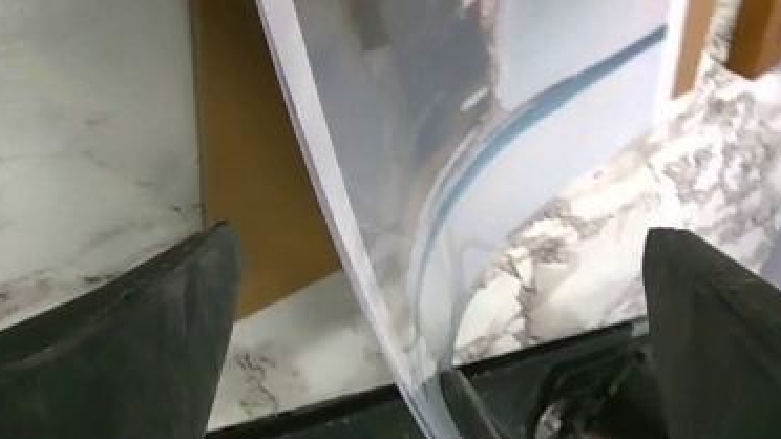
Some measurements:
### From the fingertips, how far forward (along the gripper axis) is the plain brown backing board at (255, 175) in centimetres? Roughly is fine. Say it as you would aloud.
seven centimetres

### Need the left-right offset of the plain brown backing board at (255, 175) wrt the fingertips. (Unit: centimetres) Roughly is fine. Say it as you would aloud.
left: six centimetres

